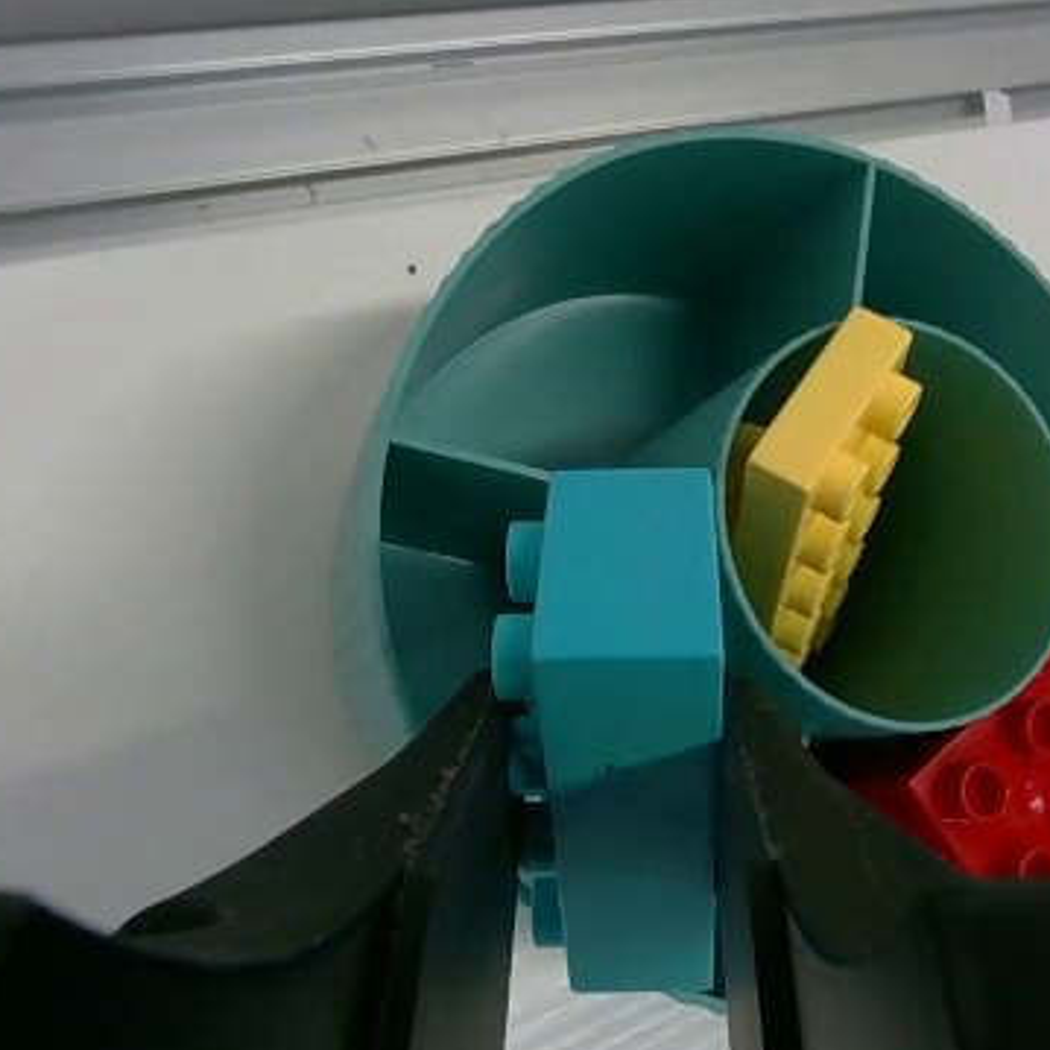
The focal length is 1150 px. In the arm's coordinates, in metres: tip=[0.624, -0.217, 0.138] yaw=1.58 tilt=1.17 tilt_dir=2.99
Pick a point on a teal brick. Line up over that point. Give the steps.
Teal brick: pixel (624, 621)
Where the gripper would land: (619, 699)
Gap right in the picture ≈ -0.009 m
Gap up in the picture ≈ 0.004 m
Picture right, in the arm's axes = (cos(yaw), sin(yaw)) = (cos(1.58), sin(1.58)) = (-0.009, 1.000)
Picture up, in the arm's axes = (-sin(yaw), cos(yaw)) = (-1.000, -0.009)
Move = gap right × picture right + gap up × picture up = -0.009 × (-0.009, 1.000) + 0.004 × (-1.000, -0.009) = (-0.004, -0.009) m
Target = tip + move = (0.624, -0.217) + (-0.004, -0.009) = (0.620, -0.226) m
Distance to move = √((-0.004)² + (-0.009)²) = 0.010 m
Lined up to begin with (within 0.02 m)? 0.010 < 0.02, so yes
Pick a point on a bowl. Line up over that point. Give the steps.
Bowl: pixel (662, 220)
Where the gripper would land: (619, 699)
Gap right in the picture ≈ 0.022 m
Gap up in the picture ≈ 0.100 m
Picture right, in the arm's axes = (cos(yaw), sin(yaw)) = (cos(1.58), sin(1.58)) = (-0.009, 1.000)
Picture up, in the arm's axes = (-sin(yaw), cos(yaw)) = (-1.000, -0.009)
Move = gap right × picture right + gap up × picture up = 0.022 × (-0.009, 1.000) + 0.100 × (-1.000, -0.009) = (-0.100, 0.021) m
Target = tip + move = (0.624, -0.217) + (-0.100, 0.021) = (0.524, -0.196) m
Distance to move = √((-0.100)² + 0.021²) = 0.102 m
Lined up to begin with (within 0.02 m)? 0.102 ≥ 0.02, so no
